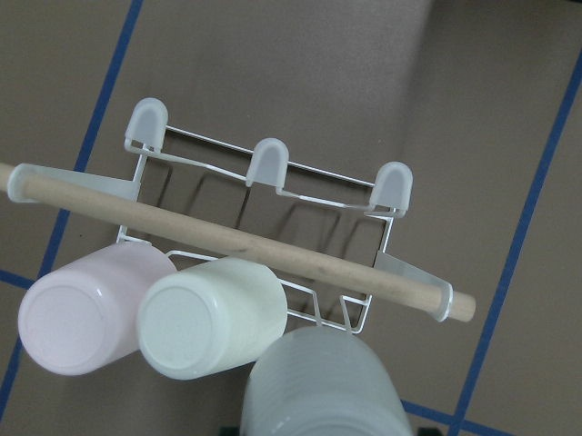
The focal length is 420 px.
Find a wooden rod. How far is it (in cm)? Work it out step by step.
Location: (107, 208)
Edge pixels: (23, 184), (439, 301)
Size in pixels = √((439 − 23)² + (301 − 184)²) = 432 px
Actual size ≈ 21.4 cm
Depth = focal length × actual size / size in pixels = 420 × 21.4 / 432 = 20.8 cm
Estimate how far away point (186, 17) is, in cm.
38.0
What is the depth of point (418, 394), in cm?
38.5
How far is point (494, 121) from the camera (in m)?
0.385
